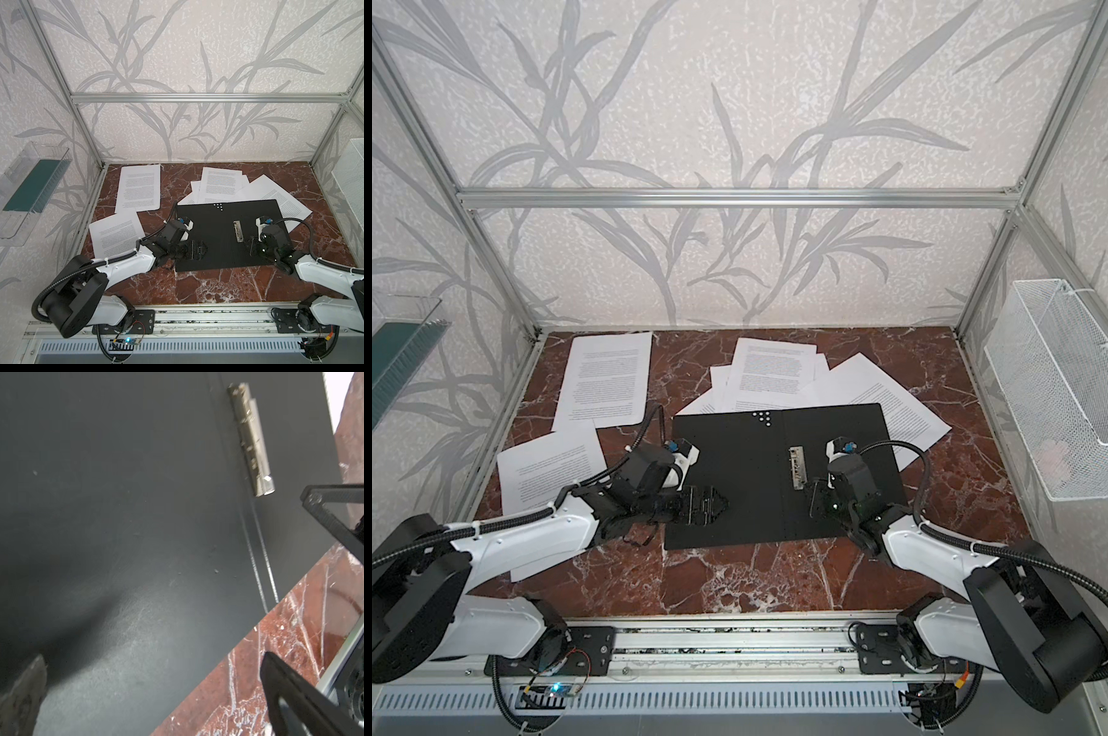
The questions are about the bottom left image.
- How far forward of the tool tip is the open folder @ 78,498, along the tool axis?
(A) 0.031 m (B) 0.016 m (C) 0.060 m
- C
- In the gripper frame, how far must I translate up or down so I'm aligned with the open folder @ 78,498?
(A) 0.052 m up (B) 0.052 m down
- A
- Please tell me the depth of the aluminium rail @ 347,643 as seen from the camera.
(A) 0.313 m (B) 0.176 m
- A
